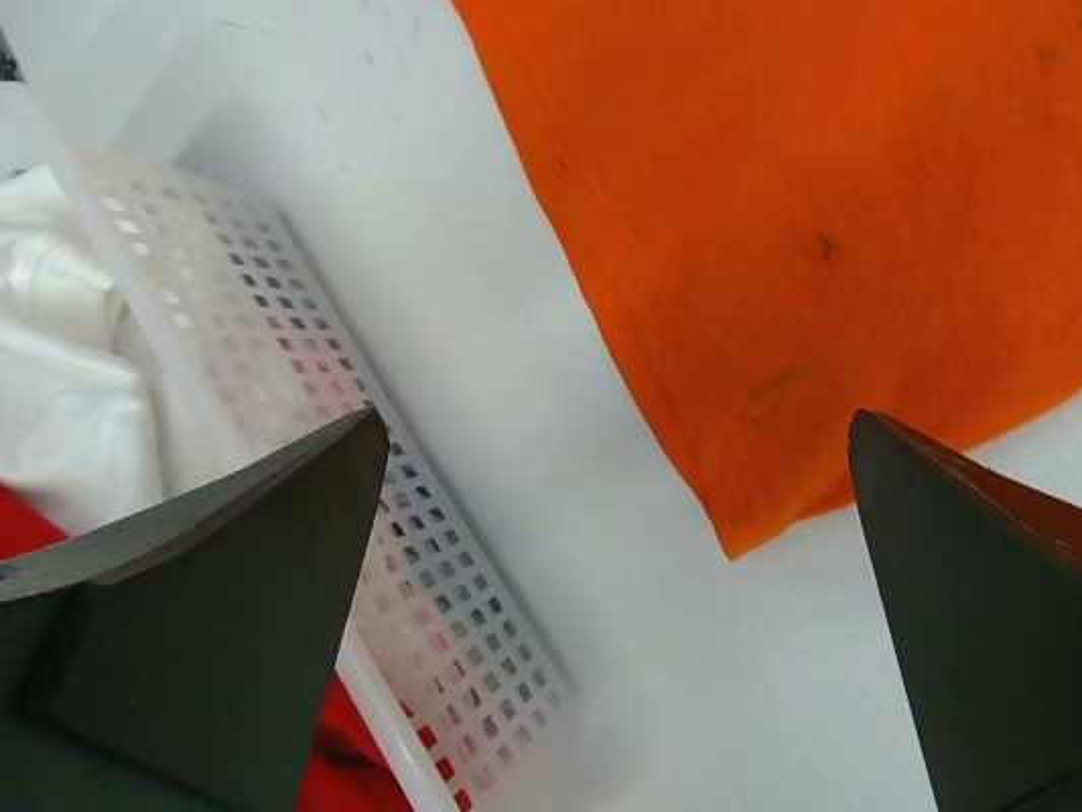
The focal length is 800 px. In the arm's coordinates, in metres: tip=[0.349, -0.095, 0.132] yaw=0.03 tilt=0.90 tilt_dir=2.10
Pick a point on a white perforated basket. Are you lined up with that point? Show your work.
White perforated basket: pixel (465, 701)
Going straight down, the gripper lands at: (806, 353)
Offset right in the image ~ -0.092 m
Offset up in the image ~ -0.115 m
Image right, in the arm's axes = (cos(yaw), sin(yaw)) = (cos(0.03), sin(0.03)) = (1.000, 0.030)
Image up, in the arm's axes = (-sin(yaw), cos(yaw)) = (-0.030, 1.000)
Move = offset right * image right + offset up * image up = -0.092 * (1.000, 0.030) + (-0.115) * (-0.030, 1.000) = (-0.089, -0.118) m
New position = tip + move = (0.349, -0.095) + (-0.089, -0.118) = (0.260, -0.213) m
Distance to move = sqrt((-0.089)**2 + (-0.118)**2) = 0.148 m
Lined up (within 0.02 m)? 0.148 >= 0.02, so no
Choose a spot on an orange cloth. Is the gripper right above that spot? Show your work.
Orange cloth: pixel (886, 120)
Going straight down, the gripper lands at: (806, 353)
Offset right in the image ~ 0.021 m
Offset up in the image ~ 0.068 m
Image right, in the arm's axes = (cos(yaw), sin(yaw)) = (cos(0.03), sin(0.03)) = (1.000, 0.030)
Image up, in the arm's axes = (-sin(yaw), cos(yaw)) = (-0.030, 1.000)
Move = offset right * image right + offset up * image up = 0.021 * (1.000, 0.030) + 0.068 * (-0.030, 1.000) = (0.019, 0.069) m
New position = tip + move = (0.349, -0.095) + (0.019, 0.069) = (0.368, -0.026) m
Distance to move = sqrt(0.019**2 + 0.069**2) = 0.072 m
Lined up (within 0.02 m)? 0.072 >= 0.02, so no
